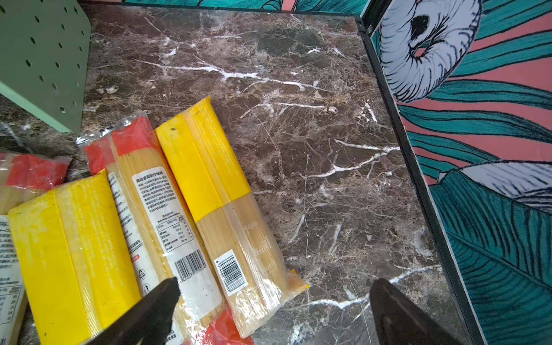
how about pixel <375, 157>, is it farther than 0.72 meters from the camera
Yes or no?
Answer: No.
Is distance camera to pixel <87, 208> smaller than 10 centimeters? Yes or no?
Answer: No.
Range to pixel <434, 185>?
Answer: Somewhere near 35.6 centimeters.
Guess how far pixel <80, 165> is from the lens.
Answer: 25.3 centimeters.
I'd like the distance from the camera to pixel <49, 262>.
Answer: Its depth is about 18.7 centimeters.
